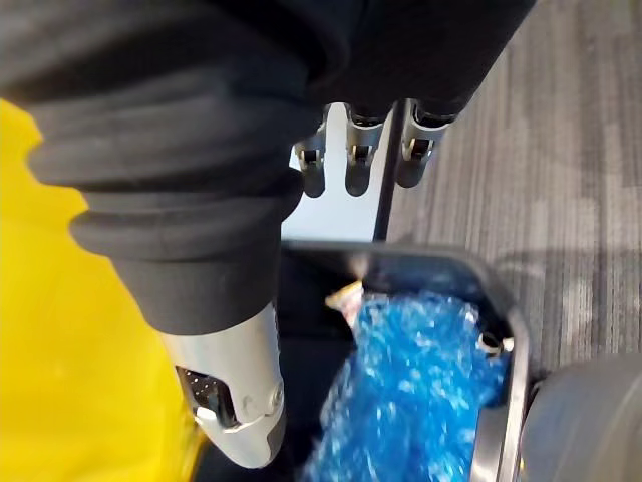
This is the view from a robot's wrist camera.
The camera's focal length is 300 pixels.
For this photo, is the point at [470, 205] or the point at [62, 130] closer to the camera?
the point at [62, 130]
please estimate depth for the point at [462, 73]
7.2 centimetres
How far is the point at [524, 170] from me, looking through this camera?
57.8 centimetres
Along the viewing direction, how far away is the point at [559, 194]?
53.3 centimetres
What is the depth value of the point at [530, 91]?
61.5 centimetres
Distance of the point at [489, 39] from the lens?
6.2 centimetres
